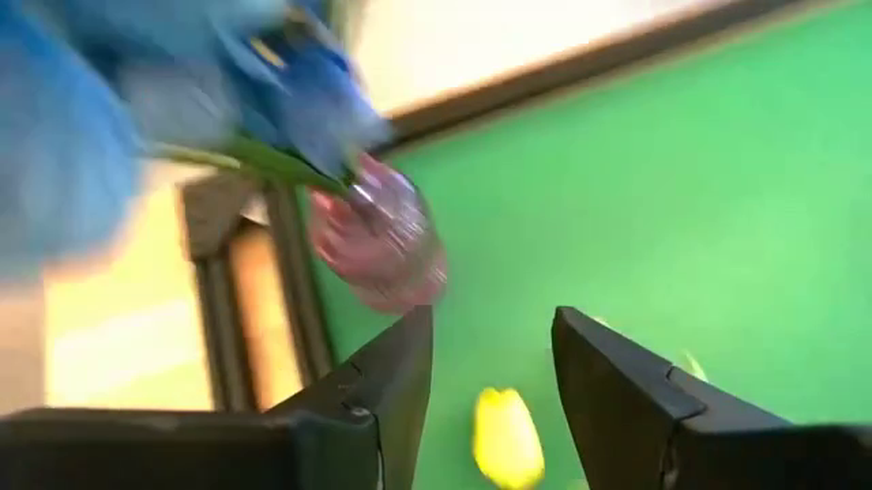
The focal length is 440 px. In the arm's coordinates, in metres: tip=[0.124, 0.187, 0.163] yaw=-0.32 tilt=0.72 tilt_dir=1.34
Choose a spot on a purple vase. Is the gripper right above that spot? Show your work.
Purple vase: pixel (376, 242)
Spot straight below the gripper: (478, 382)
Gap right in the picture ≈ -0.043 m
Gap up in the picture ≈ 0.051 m
Picture right, in the arm's axes = (cos(yaw), sin(yaw)) = (cos(-0.32), sin(-0.32)) = (0.949, -0.315)
Picture up, in the arm's axes = (-sin(yaw), cos(yaw)) = (0.315, 0.949)
Move = gap right × picture right + gap up × picture up = -0.043 × (0.949, -0.315) + 0.051 × (0.315, 0.949) = (-0.025, 0.062) m
Target = tip + move = (0.124, 0.187) + (-0.025, 0.062) = (0.099, 0.249) m
Length of the move = √((-0.025)² + 0.062²) = 0.067 m
Lined up (within 0.02 m)? 0.067 ≥ 0.02, so no
